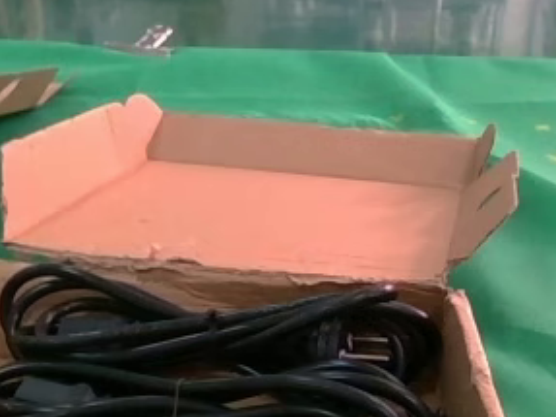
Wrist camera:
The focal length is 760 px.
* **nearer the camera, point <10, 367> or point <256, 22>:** point <10, 367>
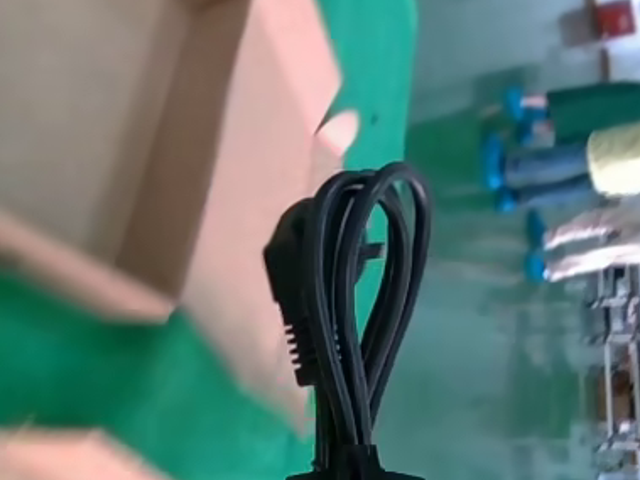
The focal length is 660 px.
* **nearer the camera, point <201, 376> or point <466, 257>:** point <201, 376>
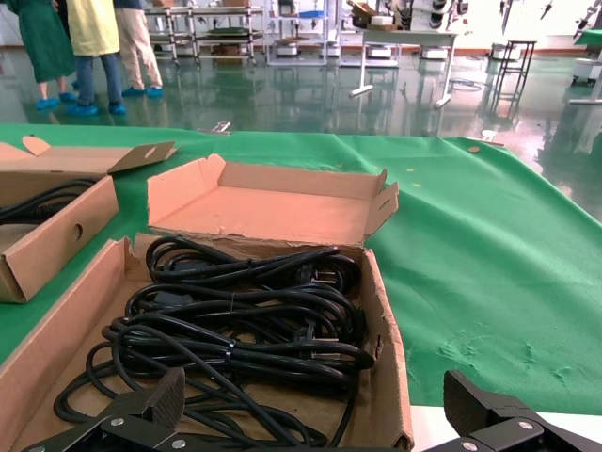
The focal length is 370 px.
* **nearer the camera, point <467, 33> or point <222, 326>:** point <222, 326>
